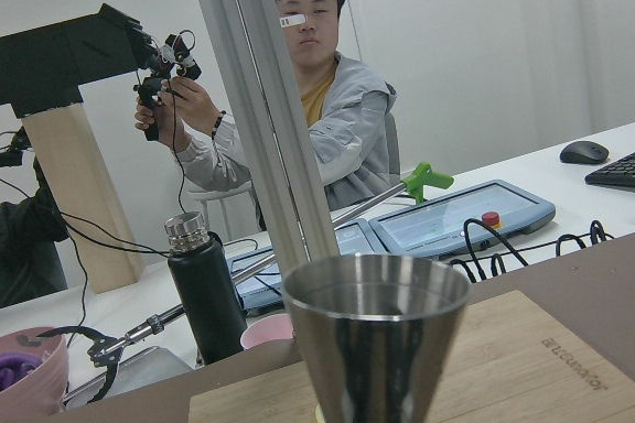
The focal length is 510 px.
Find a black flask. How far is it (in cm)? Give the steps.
Location: (215, 312)
Edges: (179, 294), (230, 277)
Apparent span = √((230 - 179)² + (294 - 277)²) = 54 px
Actual span ≈ 6.7 cm
Depth = focal length × actual span / apparent span = 510 × 6.7 / 54 = 63.3 cm
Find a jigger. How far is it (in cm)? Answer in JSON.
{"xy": [376, 317], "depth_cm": 11.2}
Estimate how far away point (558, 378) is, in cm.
38.0
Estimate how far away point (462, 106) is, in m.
2.561
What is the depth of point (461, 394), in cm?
38.8
